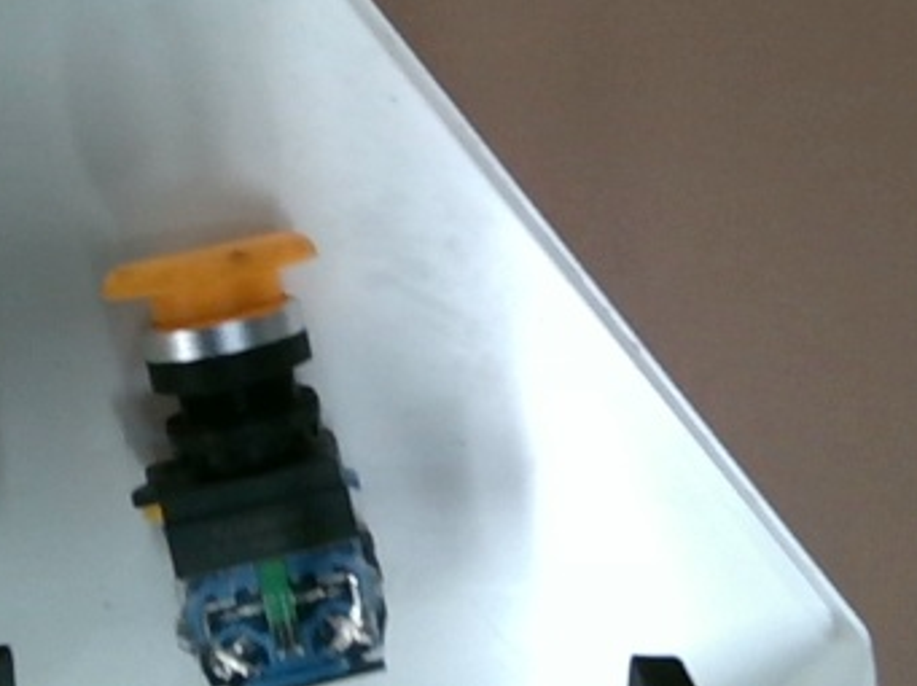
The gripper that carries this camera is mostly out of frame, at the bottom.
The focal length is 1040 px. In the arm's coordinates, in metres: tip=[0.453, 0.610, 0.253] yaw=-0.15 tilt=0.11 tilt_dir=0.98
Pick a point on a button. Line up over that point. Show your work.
Button: at (240, 474)
Going straight down, the gripper lands at: (332, 628)
Gap right in the image ≈ -0.016 m
Gap up in the image ≈ 0.029 m
Image right, in the arm's axes = (cos(yaw), sin(yaw)) = (cos(-0.15), sin(-0.15)) = (0.989, -0.149)
Image up, in the arm's axes = (-sin(yaw), cos(yaw)) = (0.149, 0.989)
Move = gap right · image right + gap up · image up = -0.016 · (0.989, -0.149) + 0.029 · (0.149, 0.989) = (-0.012, 0.031) m
New position = tip + move = (0.453, 0.610) + (-0.012, 0.031) = (0.441, 0.641) m
Length of the move = √((-0.012)² + 0.031²) = 0.033 m
Lined up before the move (within 0.02 m)? 0.033 ≥ 0.02, so no
